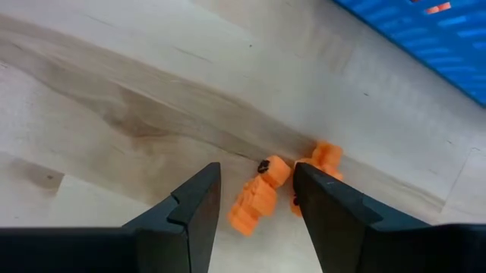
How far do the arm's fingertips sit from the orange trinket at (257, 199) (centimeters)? 1.2
